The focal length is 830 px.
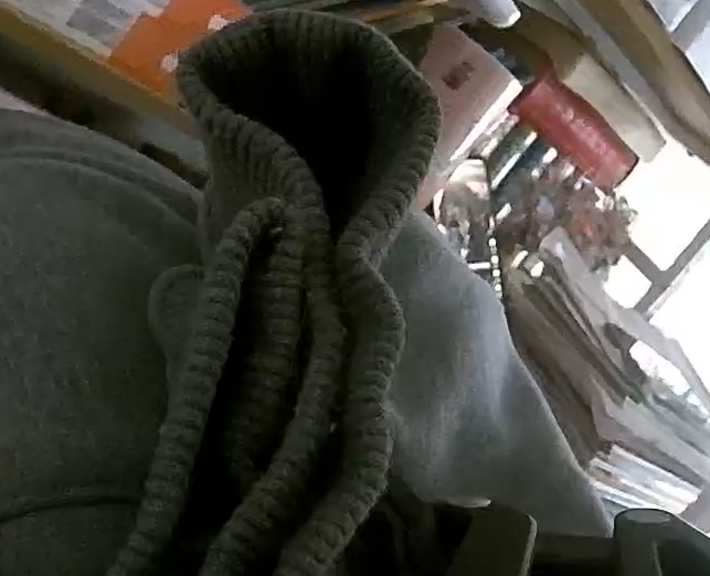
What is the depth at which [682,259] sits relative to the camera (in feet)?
2.85

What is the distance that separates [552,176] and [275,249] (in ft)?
2.44

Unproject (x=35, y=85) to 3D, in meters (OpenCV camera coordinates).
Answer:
(-0.210, -0.137, 0.511)

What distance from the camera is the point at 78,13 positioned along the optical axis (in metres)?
0.47

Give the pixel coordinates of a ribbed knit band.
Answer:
(300, 277)

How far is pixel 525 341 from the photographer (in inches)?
28.80

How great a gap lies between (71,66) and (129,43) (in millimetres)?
41

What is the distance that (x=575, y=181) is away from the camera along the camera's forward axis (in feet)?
2.68

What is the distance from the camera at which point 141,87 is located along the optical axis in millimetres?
520

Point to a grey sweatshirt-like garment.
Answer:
(57, 300)

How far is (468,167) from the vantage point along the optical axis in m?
0.74

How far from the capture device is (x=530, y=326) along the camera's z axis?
717 mm

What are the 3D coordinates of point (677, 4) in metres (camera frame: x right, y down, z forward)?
(0.283, -0.233, 0.637)

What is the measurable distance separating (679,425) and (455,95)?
0.35m

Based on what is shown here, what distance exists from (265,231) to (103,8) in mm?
439

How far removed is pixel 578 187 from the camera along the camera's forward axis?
82.1 centimetres
